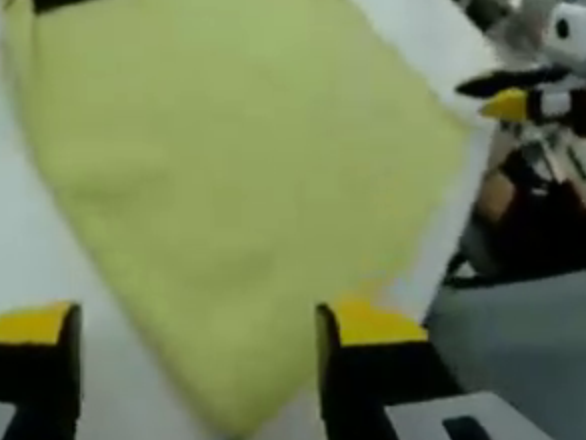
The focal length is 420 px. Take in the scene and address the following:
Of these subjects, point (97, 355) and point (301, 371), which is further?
point (301, 371)

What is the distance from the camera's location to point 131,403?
0.438 feet

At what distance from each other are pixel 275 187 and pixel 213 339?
0.285 ft

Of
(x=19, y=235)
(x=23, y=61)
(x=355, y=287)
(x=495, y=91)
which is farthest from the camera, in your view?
(x=495, y=91)

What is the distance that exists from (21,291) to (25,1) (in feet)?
0.48

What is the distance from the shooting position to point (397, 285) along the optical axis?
242 millimetres

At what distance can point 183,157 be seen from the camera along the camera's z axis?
0.626 feet

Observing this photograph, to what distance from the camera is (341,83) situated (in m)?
0.30

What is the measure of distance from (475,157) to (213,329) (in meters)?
0.33

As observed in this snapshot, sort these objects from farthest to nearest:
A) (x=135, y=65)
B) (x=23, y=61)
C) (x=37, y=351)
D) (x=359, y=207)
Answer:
(x=359, y=207)
(x=135, y=65)
(x=23, y=61)
(x=37, y=351)

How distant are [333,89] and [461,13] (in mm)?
585

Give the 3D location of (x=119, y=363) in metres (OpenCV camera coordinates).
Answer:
(-0.058, 0.053, 0.137)

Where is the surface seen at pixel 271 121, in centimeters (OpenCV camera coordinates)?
(-1.2, -5.6, 23.8)

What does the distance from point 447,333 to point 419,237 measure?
0.07m

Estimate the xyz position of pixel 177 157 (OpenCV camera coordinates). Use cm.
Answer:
(-5.3, -2.9, 18.8)

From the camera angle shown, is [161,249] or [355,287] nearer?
[161,249]

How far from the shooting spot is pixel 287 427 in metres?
0.17

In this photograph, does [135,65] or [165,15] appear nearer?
[135,65]

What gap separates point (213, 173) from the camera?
0.20 meters

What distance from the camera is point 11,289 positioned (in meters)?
0.12

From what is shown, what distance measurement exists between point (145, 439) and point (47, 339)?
0.07 metres

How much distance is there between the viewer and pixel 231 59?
243mm

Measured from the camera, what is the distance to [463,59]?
537 millimetres
